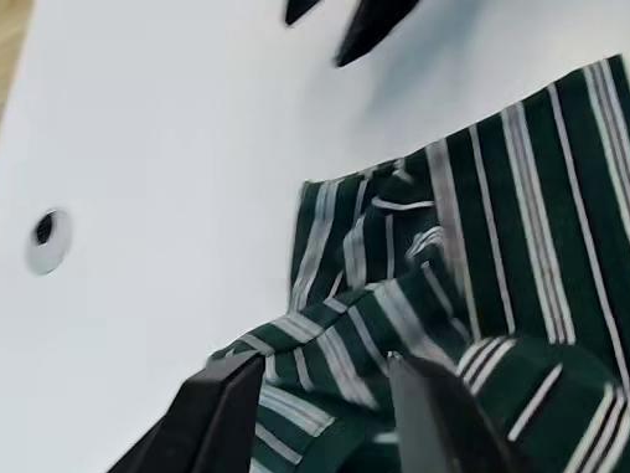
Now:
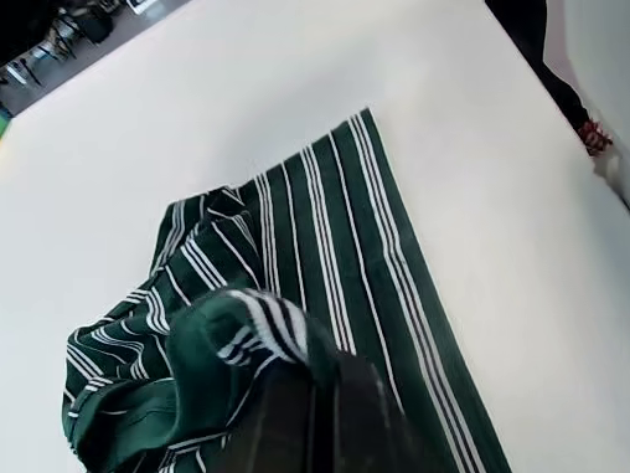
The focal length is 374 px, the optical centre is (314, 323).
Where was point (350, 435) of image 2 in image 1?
on the gripper
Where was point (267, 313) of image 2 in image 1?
moved
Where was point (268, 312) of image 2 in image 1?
moved
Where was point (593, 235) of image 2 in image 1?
out of view
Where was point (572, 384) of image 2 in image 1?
out of view
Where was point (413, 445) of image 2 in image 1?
on the gripper
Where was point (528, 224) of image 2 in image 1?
out of view
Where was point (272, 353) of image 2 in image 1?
moved
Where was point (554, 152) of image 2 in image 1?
out of view
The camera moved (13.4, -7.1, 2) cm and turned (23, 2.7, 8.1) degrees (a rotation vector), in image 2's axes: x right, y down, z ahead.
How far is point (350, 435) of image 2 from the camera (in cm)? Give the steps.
Match in image 1: it moves with the camera, so can't triangulate
Depth by eye ≈ 6.0 cm
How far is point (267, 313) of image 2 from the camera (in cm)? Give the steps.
Match in image 1: it moved, so can't triangulate
Depth by eye ≈ 7.7 cm
